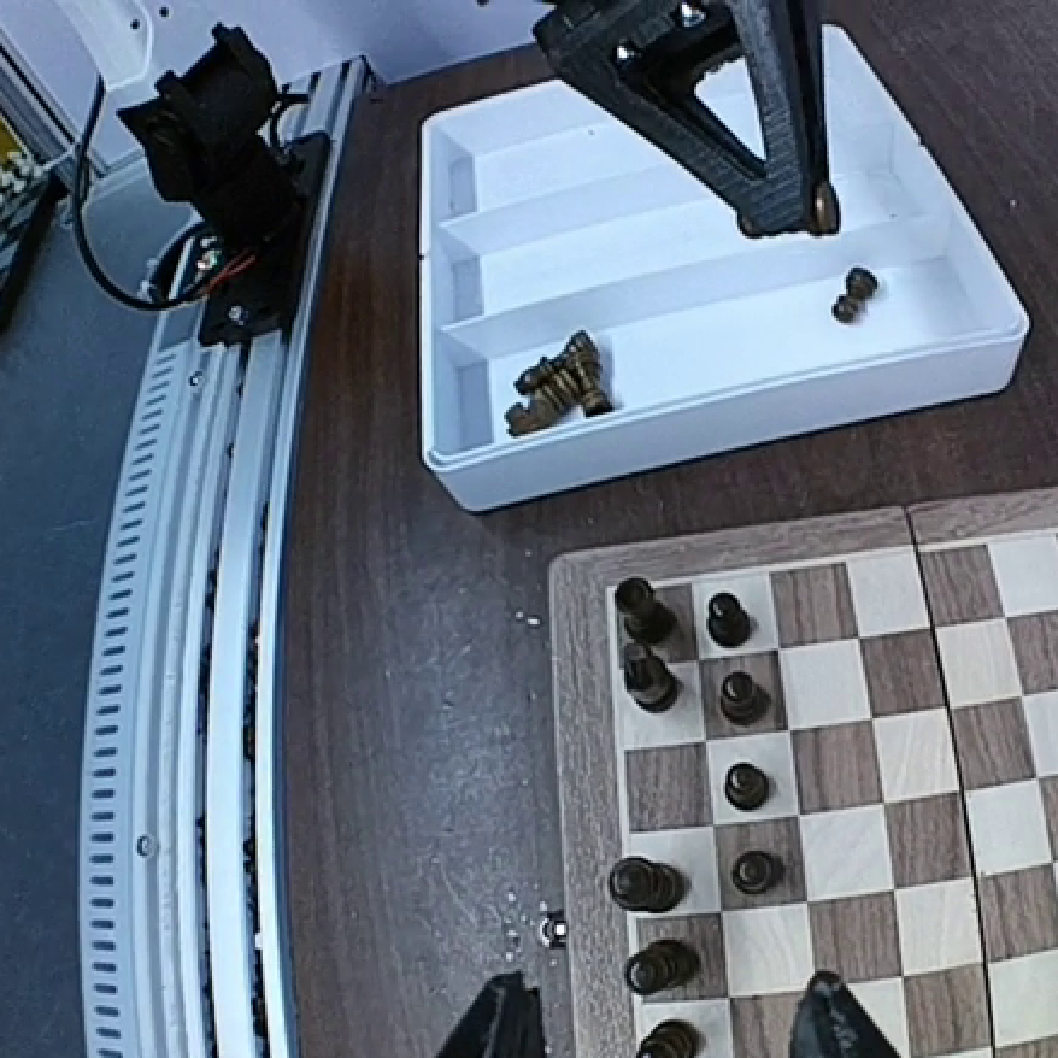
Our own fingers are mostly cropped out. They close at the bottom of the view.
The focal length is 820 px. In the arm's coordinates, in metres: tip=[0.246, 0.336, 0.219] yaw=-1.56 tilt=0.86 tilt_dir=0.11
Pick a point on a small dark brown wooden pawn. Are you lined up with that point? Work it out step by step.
Small dark brown wooden pawn: at (668, 1049)
Where the gripper would land if it went straight down: (731, 962)
Error right in the image: about -0.018 m
Error up in the image: about -0.026 m
Image right, in the arm's axes = (cos(yaw), sin(yaw)) = (cos(-1.56), sin(-1.56)) = (0.011, -1.000)
Image up, in the arm's axes = (-sin(yaw), cos(yaw)) = (1.000, 0.011)
Move = error right * image right + error up * image up = -0.018 * (0.011, -1.000) + (-0.026) * (1.000, 0.011) = (-0.026, 0.018) m
New position = tip + move = (0.246, 0.336) + (-0.026, 0.018) = (0.220, 0.354) m
Distance to move = sqrt((-0.026)^2 + 0.018^2) = 0.032 m
Lined up (within 0.02 m)? 0.032 >= 0.02, so no
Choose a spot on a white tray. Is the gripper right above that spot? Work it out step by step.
White tray: at (560, 227)
Where the gripper would land if it went straight down: (731, 962)
Error right in the image: about -0.074 m
Error up in the image: about 0.367 m
Image right, in the arm's axes = (cos(yaw), sin(yaw)) = (cos(-1.56), sin(-1.56)) = (0.011, -1.000)
Image up, in the arm's axes = (-sin(yaw), cos(yaw)) = (1.000, 0.011)
Move = error right * image right + error up * image up = -0.074 * (0.011, -1.000) + 0.367 * (1.000, 0.011) = (0.366, 0.078) m
New position = tip + move = (0.246, 0.336) + (0.366, 0.078) = (0.612, 0.414) m
Distance to move = sqrt(0.366^2 + 0.078^2) = 0.374 m
Lined up (within 0.02 m)? 0.374 >= 0.02, so no
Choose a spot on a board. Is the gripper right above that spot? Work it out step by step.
Board: at (957, 820)
Where the gripper would land if it went straight down: (731, 962)
Error right in the image: about 0.080 m
Error up in the image: about 0.043 m
Image right, in the arm's axes = (cos(yaw), sin(yaw)) = (cos(-1.56), sin(-1.56)) = (0.011, -1.000)
Image up, in the arm's axes = (-sin(yaw), cos(yaw)) = (1.000, 0.011)
Move = error right * image right + error up * image up = 0.080 * (0.011, -1.000) + 0.043 * (1.000, 0.011) = (0.044, -0.080) m
New position = tip + move = (0.246, 0.336) + (0.044, -0.080) = (0.290, 0.256) m
Distance to move = sqrt(0.044^2 + (-0.080)^2) = 0.091 m
Lined up (within 0.02 m)? 0.091 >= 0.02, so no
